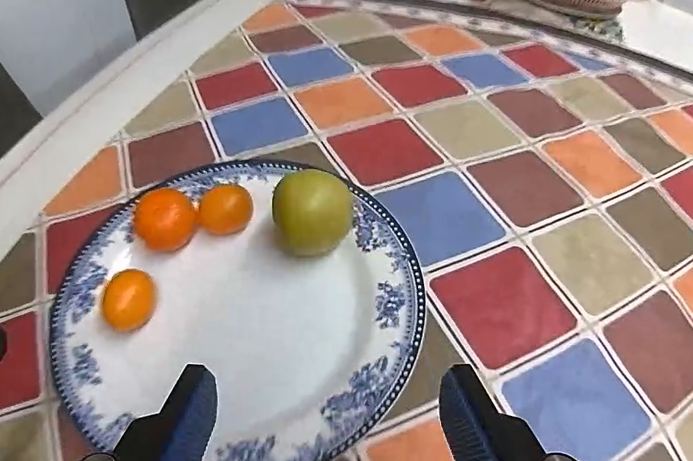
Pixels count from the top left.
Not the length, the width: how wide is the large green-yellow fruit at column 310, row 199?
Approx. 1.7 inches
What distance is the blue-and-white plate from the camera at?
Approx. 9.5 inches
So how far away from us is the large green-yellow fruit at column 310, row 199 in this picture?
Approx. 9.9 inches
